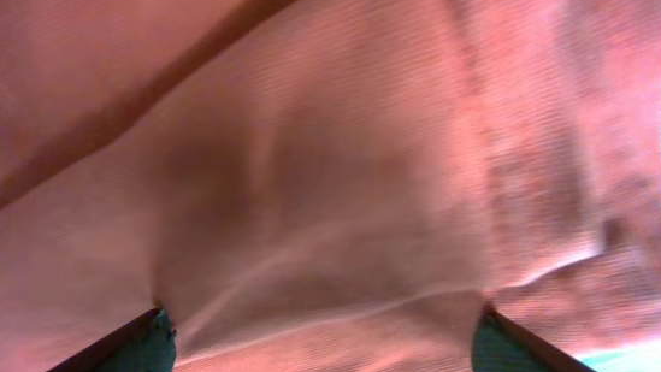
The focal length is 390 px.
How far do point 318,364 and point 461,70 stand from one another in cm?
8.5

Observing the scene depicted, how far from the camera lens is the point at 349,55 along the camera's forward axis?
77mm

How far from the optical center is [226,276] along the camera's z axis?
3.71 inches

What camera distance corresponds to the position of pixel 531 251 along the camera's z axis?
0.092m

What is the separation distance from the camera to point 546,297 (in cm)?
10.1

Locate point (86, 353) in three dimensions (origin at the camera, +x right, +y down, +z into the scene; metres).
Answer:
(-0.044, 0.030, 0.068)

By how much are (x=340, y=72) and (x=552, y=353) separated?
0.216 ft

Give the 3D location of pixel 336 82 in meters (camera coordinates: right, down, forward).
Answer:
(0.001, -0.021, 0.079)

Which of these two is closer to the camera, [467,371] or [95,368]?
[95,368]

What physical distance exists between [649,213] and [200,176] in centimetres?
10.4

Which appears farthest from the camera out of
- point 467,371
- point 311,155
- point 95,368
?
point 467,371

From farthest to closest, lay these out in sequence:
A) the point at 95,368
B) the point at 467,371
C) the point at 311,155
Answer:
the point at 467,371, the point at 311,155, the point at 95,368

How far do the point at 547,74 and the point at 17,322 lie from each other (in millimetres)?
143

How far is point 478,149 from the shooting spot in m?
0.084

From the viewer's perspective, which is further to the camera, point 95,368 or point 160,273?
point 160,273

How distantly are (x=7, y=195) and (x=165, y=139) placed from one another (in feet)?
0.145

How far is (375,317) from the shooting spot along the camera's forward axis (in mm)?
103

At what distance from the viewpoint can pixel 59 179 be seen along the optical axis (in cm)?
8.9

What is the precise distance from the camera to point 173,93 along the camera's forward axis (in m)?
0.081

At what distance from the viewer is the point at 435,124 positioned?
8.2 cm

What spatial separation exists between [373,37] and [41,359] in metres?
0.124

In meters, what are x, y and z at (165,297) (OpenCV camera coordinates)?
(-0.042, 0.029, 0.099)
